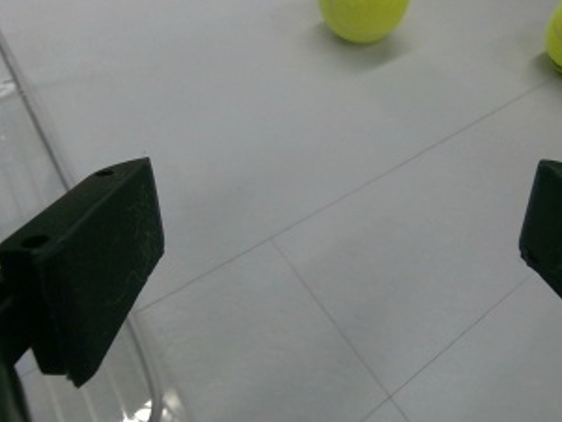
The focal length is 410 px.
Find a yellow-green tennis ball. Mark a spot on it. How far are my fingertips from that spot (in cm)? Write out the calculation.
Where the fingertips would meet: at (333, 195), depth ≈ 10.8 cm
Yellow-green tennis ball: at (363, 12), depth ≈ 26.8 cm
Ahead = object depth − fingertip depth = 26.8 − 10.8 = 16.0 cm
Right of the fingertips ≈ 2.7 cm
Down from the fingertips ≈ -12.9 cm
Total distance = √(ahead² + right² + down²) = √(16.0² + 2.7² + (-12.9)²) = 20.7 cm
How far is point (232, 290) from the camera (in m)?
0.190
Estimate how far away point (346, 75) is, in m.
0.285
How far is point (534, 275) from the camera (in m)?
0.207
